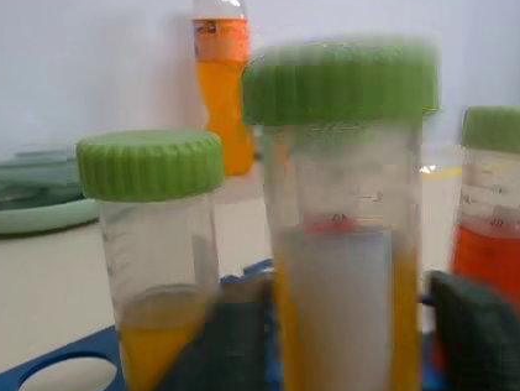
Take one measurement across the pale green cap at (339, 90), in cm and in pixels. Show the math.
Physical size ≈ 1.3 cm
Opposite edges: (338, 41), (341, 121)
Size in pixels = √((341 - 338)² + (121 - 41)²) = 80 px
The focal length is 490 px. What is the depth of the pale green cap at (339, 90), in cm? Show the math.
Depth = focal length × physical size / size in pixels = 490 × 1.3 / 80 = 8.0 cm
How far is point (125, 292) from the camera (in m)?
0.13
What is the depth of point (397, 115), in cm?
8.0
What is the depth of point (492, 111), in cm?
13.9
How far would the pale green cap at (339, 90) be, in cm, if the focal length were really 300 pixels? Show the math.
Depth = focal length × physical size / size in pixels = 300 × 1.3 / 80 = 4.9 cm
